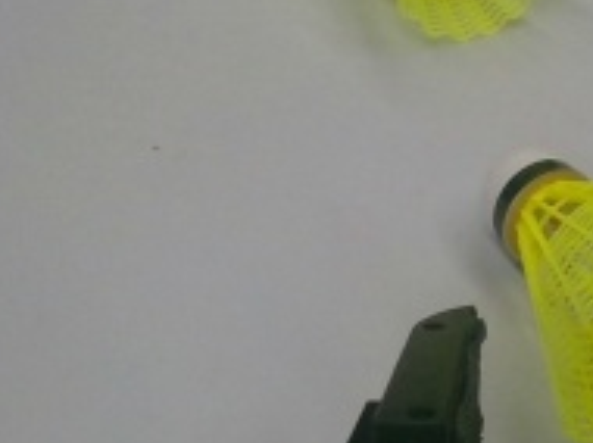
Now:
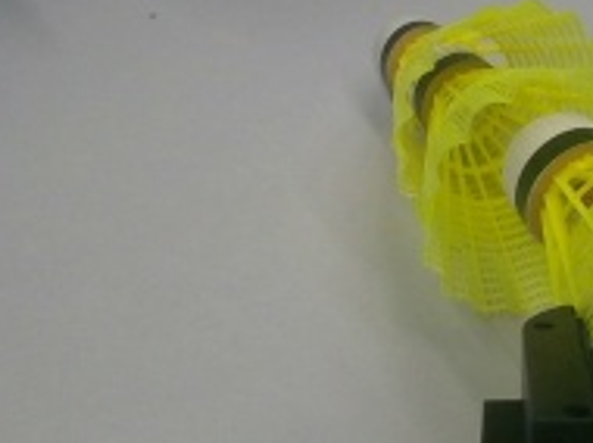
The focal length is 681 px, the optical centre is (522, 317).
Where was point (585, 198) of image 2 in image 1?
moved
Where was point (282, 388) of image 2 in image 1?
[286, 84]
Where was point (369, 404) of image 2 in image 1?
[353, 91]
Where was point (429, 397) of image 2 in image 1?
[396, 87]
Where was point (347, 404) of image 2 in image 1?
[337, 92]
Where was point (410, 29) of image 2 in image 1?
out of view
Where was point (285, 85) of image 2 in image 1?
out of view
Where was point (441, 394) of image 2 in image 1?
[405, 85]
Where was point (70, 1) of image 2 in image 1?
out of view
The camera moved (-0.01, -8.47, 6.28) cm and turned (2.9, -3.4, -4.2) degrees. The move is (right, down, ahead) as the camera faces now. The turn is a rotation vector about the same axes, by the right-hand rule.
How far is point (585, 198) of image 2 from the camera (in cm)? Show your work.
In image 1: it moved, so can't triangulate
Estimated depth ~ 12.4 cm
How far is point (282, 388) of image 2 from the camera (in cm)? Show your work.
In image 1: (286, 84)
Lens distortion: small
Without the rotation = (286, 84) rotated by (-2.9, 3.4, 4.2) degrees = (349, 111)
Shift in y = 111 - 388 = -277 px
Pixels from centre = 111 - 317 = -206 px
Depth = (focal length * move down - pixels from centre * move ahead) / shift = (681 * (-8.47) - (-206) * 6.28) / (-277) = (-5768.07 - (-1293.68)) / (-277) = -4474.39 / (-277) = 16.2 cm
